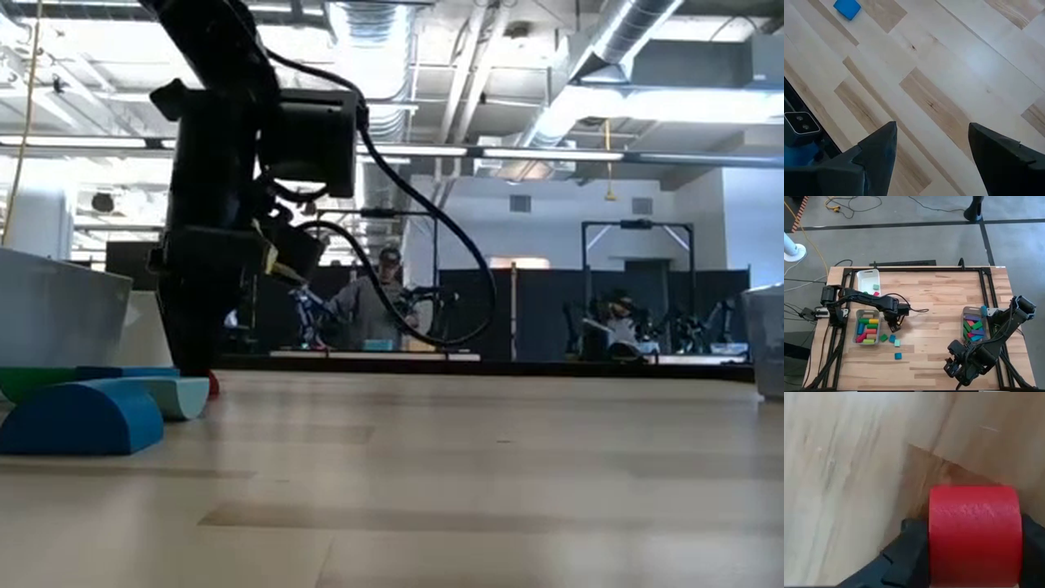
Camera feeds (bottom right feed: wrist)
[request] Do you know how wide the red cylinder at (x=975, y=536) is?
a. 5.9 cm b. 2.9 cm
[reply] b. 2.9 cm
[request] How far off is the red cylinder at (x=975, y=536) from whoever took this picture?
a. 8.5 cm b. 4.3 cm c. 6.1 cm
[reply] a. 8.5 cm
